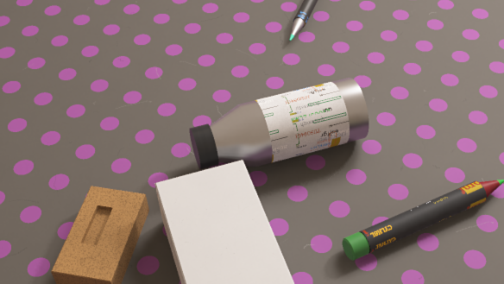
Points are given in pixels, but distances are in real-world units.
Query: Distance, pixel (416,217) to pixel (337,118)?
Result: roughly 88 millimetres
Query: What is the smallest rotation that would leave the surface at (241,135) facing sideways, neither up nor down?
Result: roughly 46 degrees
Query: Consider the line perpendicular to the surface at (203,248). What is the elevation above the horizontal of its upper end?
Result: roughly 90 degrees
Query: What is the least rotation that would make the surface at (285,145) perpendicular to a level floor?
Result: roughly 13 degrees
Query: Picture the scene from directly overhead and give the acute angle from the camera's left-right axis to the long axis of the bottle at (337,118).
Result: roughly 17 degrees
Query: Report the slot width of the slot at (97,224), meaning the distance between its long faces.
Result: roughly 11 millimetres
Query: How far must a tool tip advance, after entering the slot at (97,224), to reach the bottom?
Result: roughly 4 millimetres
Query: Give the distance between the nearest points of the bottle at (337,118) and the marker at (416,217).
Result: roughly 67 millimetres
